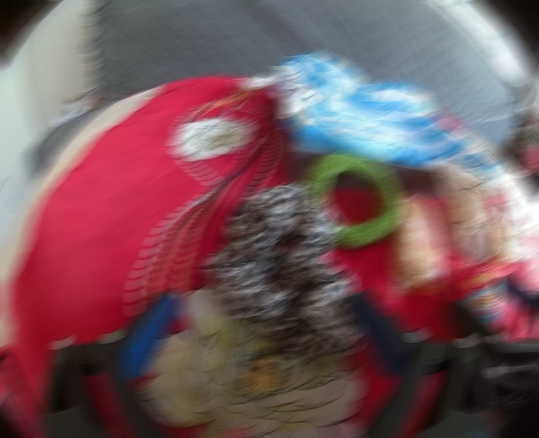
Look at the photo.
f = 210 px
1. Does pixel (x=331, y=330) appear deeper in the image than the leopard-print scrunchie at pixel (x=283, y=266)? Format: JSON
{"estimate": false}
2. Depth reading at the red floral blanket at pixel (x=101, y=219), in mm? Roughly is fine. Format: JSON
{"estimate_mm": 133}
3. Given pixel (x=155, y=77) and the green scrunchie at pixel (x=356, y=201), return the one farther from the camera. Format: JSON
{"estimate": "pixel (x=155, y=77)"}
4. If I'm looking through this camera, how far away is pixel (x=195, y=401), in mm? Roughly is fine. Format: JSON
{"estimate_mm": 75}
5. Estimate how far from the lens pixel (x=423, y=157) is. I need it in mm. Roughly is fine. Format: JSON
{"estimate_mm": 164}
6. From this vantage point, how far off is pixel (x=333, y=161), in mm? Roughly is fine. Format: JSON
{"estimate_mm": 139}
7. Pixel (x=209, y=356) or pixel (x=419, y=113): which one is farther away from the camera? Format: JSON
{"estimate": "pixel (x=419, y=113)"}
